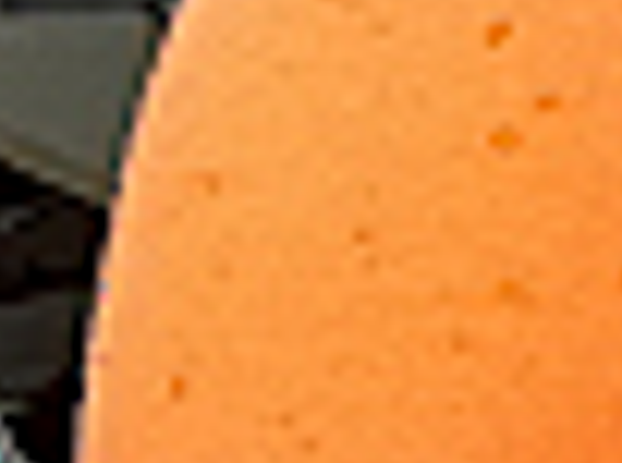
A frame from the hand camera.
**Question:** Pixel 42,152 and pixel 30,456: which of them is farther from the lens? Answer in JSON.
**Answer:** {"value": "pixel 30,456"}

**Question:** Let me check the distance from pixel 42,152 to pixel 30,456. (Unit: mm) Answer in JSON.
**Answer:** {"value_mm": 228}

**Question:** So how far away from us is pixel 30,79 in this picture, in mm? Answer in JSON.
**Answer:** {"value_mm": 300}

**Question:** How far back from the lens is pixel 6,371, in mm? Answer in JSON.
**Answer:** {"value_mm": 444}

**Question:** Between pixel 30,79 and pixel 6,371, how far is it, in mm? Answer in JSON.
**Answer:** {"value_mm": 182}

